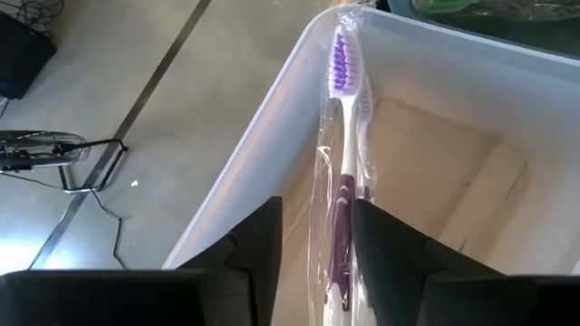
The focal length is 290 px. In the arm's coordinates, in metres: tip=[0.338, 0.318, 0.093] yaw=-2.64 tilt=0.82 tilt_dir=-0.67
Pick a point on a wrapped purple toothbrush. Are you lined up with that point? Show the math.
Wrapped purple toothbrush: pixel (342, 145)
Where the gripper would land if lowered straight down: (334, 226)
Error right in the picture ≈ 0.007 m
Error up in the picture ≈ 0.035 m
Picture right, in the arm's axes = (cos(yaw), sin(yaw)) = (cos(-2.64), sin(-2.64)) = (-0.877, -0.481)
Picture up, in the arm's axes = (-sin(yaw), cos(yaw)) = (0.481, -0.877)
Move = error right × picture right + error up × picture up = 0.007 × (-0.877, -0.481) + 0.035 × (0.481, -0.877) = (0.011, -0.034) m
New position = tip + move = (0.338, 0.318) + (0.011, -0.034) = (0.349, 0.284) m
Distance to move = √(0.011² + (-0.034)²) = 0.036 m
Lined up (within 0.02 m)? 0.036 ≥ 0.02, so no
